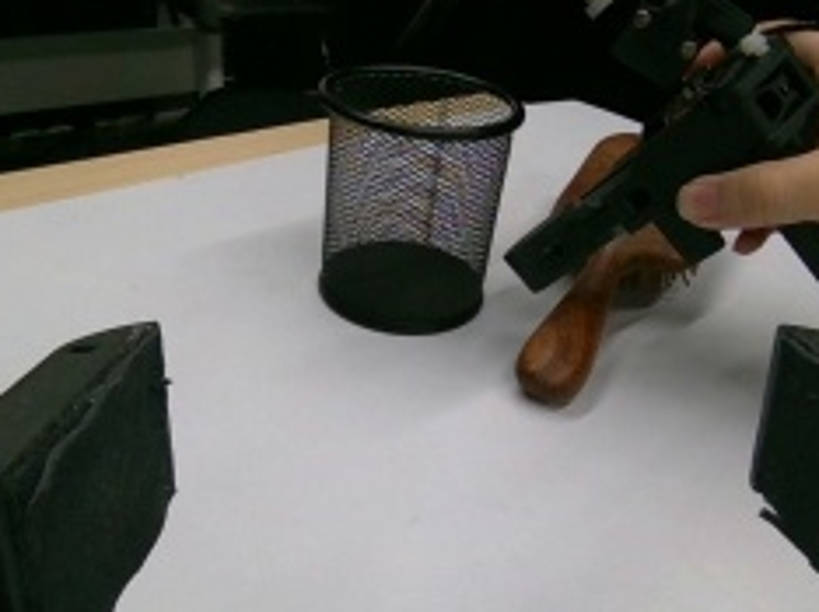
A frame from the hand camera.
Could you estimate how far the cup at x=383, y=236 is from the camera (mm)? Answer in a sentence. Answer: The cup at x=383, y=236 appears at a camera distance of 328 mm.
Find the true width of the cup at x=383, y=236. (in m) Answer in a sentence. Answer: Width-wise, the cup at x=383, y=236 comes in at 0.075 m.
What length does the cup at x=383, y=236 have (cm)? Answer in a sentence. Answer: The length of the cup at x=383, y=236 is about 12.8 cm.
